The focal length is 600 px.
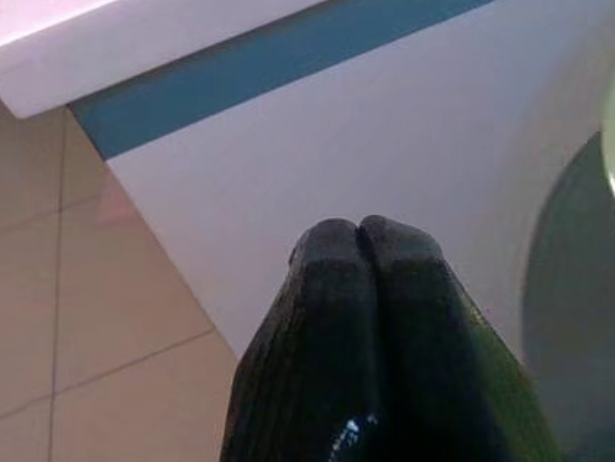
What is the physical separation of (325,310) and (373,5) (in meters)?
0.248

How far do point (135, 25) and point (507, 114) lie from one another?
9.07 inches

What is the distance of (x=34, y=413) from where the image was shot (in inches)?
42.00

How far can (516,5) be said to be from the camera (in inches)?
12.21

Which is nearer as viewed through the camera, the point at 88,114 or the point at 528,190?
the point at 88,114

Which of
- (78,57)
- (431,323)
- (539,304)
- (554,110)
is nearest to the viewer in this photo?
(431,323)

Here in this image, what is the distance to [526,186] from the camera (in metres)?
0.413

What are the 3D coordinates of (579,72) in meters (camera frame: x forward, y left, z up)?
(0.357, -0.168, 0.098)

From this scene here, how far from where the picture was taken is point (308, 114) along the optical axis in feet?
1.046

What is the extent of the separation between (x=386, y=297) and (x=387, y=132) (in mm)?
281

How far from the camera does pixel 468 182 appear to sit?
0.392 meters

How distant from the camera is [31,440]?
3.377 feet

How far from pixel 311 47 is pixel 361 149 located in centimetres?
7.7

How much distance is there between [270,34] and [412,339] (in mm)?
240

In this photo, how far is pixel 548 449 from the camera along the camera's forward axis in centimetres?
6.4

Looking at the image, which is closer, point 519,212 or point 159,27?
point 159,27

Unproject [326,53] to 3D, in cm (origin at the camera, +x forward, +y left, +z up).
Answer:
(29.6, -1.0, 9.1)

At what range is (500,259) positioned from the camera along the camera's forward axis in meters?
0.460

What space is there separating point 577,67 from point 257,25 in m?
0.211

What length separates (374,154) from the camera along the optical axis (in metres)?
0.352

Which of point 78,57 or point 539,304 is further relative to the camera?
point 539,304

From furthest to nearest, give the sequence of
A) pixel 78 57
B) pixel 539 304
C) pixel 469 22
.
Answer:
pixel 539 304, pixel 469 22, pixel 78 57

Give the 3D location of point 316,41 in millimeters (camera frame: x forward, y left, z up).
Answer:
(290, -4, 95)
